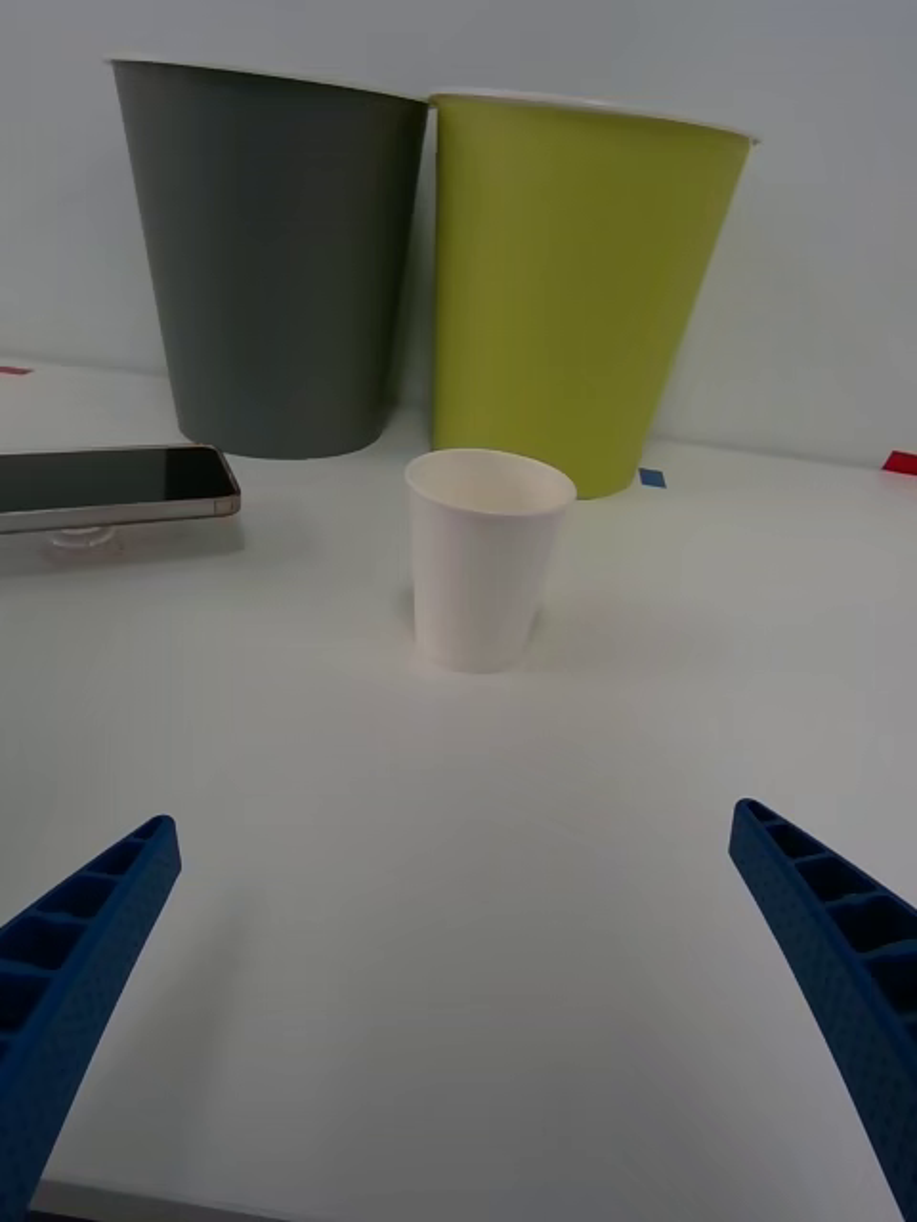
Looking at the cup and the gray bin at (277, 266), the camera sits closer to the cup.
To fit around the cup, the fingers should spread 0.058 m.
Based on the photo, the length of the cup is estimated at 0.099 m.
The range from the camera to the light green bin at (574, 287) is 0.441 m.
